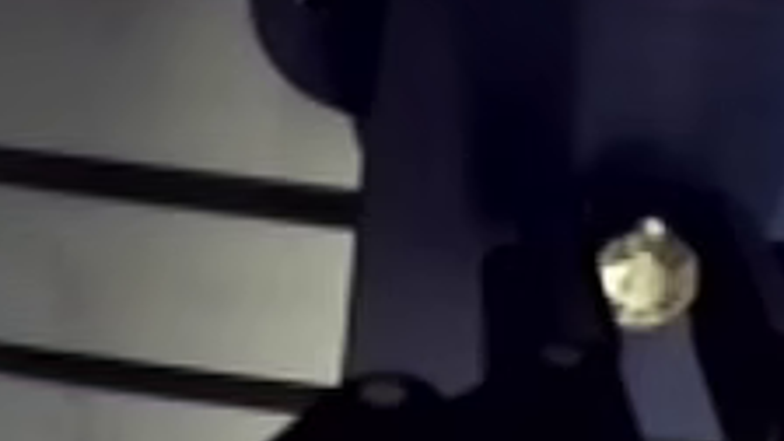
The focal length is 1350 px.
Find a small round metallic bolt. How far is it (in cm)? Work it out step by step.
Pixel: (645, 264)
Opposite edges: (627, 232), (670, 319)
Size in the image = √((670 − 627)² + (319 − 232)²) = 97 px
Physical size ≈ 1.3 cm
Depth = focal length × physical size ÷ size in the image = 1350 × 1.3 ÷ 97 = 18.1 cm
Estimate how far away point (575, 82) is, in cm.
17.1
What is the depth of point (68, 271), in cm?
27.5
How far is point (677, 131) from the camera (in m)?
0.174
